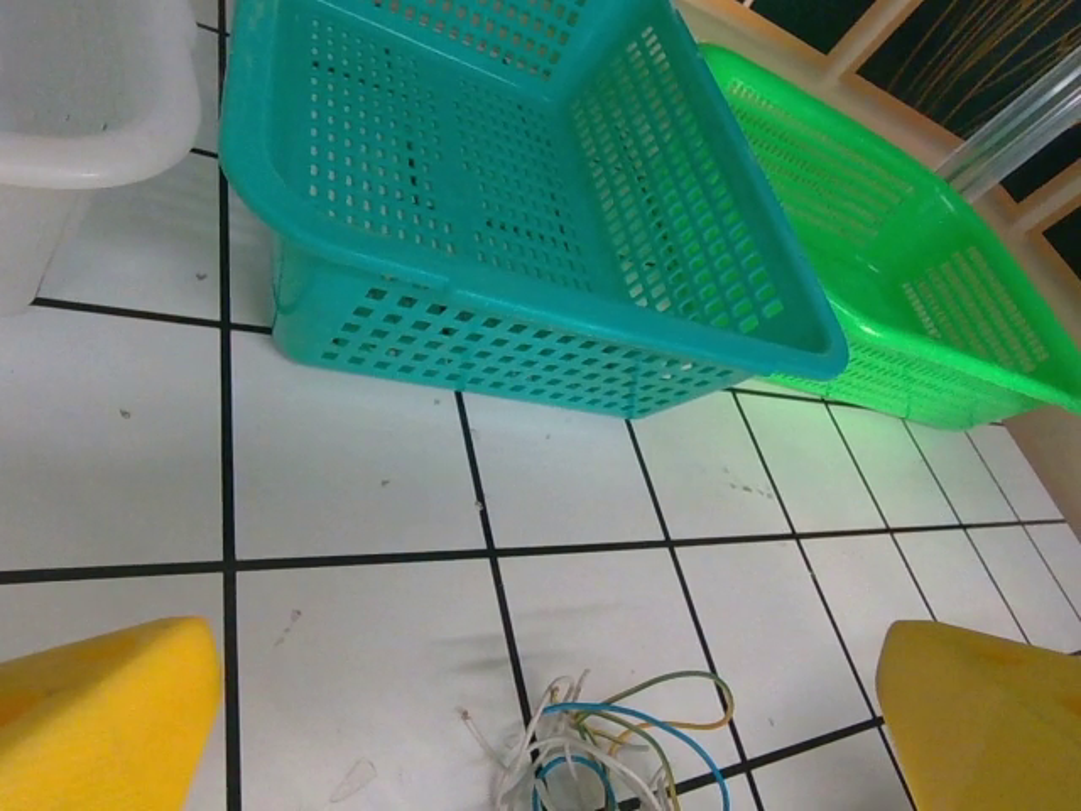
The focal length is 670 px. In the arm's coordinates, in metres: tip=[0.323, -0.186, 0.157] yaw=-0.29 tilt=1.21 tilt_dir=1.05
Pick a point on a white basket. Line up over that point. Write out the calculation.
White basket: at (98, 97)
Where the gripper would land: (282, 801)
Offset right in the image ~ -0.115 m
Offset up in the image ~ 0.160 m
Image right, in the arm's axes = (cos(yaw), sin(yaw)) = (cos(-0.29), sin(-0.29)) = (0.958, -0.286)
Image up, in the arm's axes = (-sin(yaw), cos(yaw)) = (0.286, 0.958)
Move = offset right * image right + offset up * image up = -0.115 * (0.958, -0.286) + 0.160 * (0.286, 0.958) = (-0.064, 0.186) m
Goal = tip + move = (0.323, -0.186) + (-0.064, 0.186) = (0.259, 0.000) m
Distance to move = sqrt((-0.064)**2 + 0.186**2) = 0.197 m
Lined up before moving (within 0.02 m)? 0.197 >= 0.02, so no
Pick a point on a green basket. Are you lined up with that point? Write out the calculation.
Green basket: at (977, 359)
Where the gripper would land: (282, 801)
Offset right in the image ~ 0.322 m
Offset up in the image ~ 0.243 m
Image right, in the arm's axes = (cos(yaw), sin(yaw)) = (cos(-0.29), sin(-0.29)) = (0.958, -0.286)
Image up, in the arm's axes = (-sin(yaw), cos(yaw)) = (0.286, 0.958)
Move = offset right * image right + offset up * image up = 0.322 * (0.958, -0.286) + 0.243 * (0.286, 0.958) = (0.378, 0.141) m
Goal = tip + move = (0.323, -0.186) + (0.378, 0.141) = (0.701, -0.045) m
Distance to move = sqrt(0.378**2 + 0.141**2) = 0.403 m
Lined up (within 0.02 m)? 0.403 >= 0.02, so no
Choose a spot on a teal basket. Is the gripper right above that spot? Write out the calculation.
Teal basket: at (512, 193)
Where the gripper would land: (282, 801)
Offset right in the image ~ 0.055 m
Offset up in the image ~ 0.330 m
Image right, in the arm's axes = (cos(yaw), sin(yaw)) = (cos(-0.29), sin(-0.29)) = (0.958, -0.286)
Image up, in the arm's axes = (-sin(yaw), cos(yaw)) = (0.286, 0.958)
Move = offset right * image right + offset up * image up = 0.055 * (0.958, -0.286) + 0.330 * (0.286, 0.958) = (0.147, 0.300) m
Goal = tip + move = (0.323, -0.186) + (0.147, 0.300) = (0.470, 0.114) m
Distance to move = sqrt(0.147**2 + 0.300**2) = 0.334 m
Lined up (within 0.02 m)? 0.334 >= 0.02, so no
